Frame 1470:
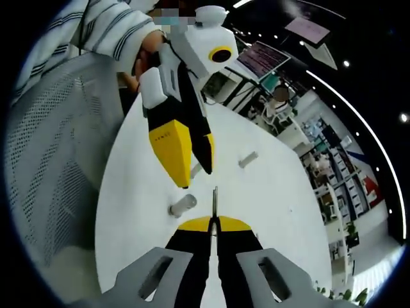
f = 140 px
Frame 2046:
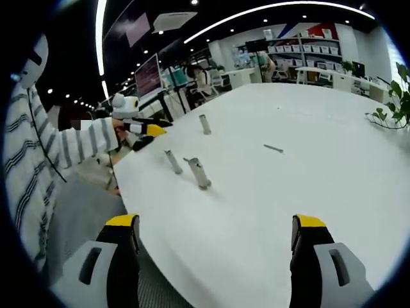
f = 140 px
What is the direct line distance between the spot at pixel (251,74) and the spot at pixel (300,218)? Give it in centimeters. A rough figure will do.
412 cm
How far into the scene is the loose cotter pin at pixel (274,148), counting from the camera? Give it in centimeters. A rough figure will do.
30 cm
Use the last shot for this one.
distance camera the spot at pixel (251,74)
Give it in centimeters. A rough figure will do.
325 cm
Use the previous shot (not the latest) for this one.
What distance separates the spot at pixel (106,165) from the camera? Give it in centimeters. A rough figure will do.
18 cm
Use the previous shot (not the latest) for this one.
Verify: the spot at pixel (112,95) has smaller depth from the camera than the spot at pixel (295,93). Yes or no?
yes
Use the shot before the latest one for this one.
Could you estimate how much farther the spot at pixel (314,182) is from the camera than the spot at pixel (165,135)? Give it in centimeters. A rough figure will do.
334 cm
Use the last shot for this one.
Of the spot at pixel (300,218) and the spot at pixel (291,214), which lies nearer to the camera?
the spot at pixel (300,218)
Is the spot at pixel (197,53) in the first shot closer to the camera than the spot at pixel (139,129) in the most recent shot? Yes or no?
yes
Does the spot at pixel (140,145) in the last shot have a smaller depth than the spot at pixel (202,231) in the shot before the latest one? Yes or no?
no
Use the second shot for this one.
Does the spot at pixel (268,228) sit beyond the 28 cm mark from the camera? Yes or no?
no
